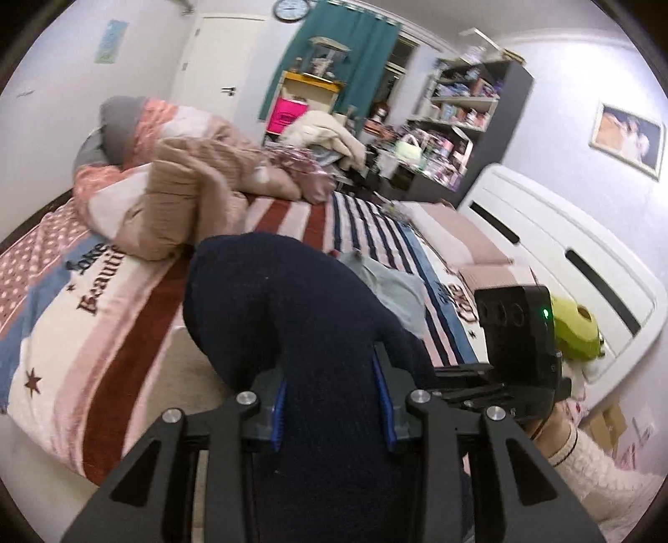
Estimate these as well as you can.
Depth to the spot at <360, 194>, please. (in metres)
Answer: 1.77
Depth to the spot at <484, 205>, please. (in metres)
Answer: 1.39
Depth to the spot at <430, 417>, please. (in metres)
Answer: 0.07
